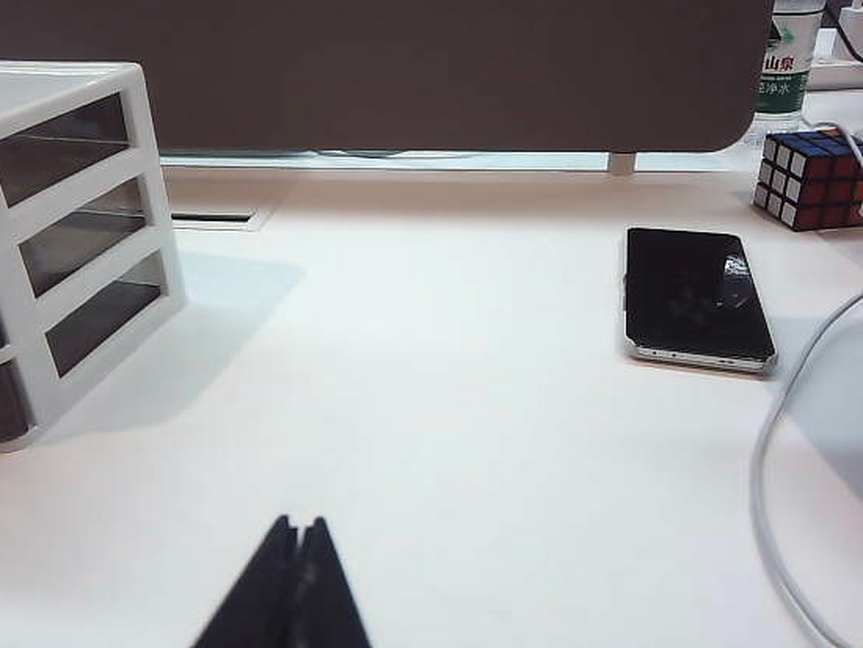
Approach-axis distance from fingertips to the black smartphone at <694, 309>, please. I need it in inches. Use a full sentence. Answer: Only counting the approach direction, the black smartphone at <694, 309> is forward of the fingertip plane by 11.5 inches.
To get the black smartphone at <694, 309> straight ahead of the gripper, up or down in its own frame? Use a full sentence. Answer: For pointing at the black smartphone at <694, 309>, the required vertical shift in the gripper's frame is down.
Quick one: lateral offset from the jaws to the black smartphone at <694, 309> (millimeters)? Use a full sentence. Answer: The lateral offset of the black smartphone at <694, 309> from the gripper fingertips is 196 millimeters to the right.
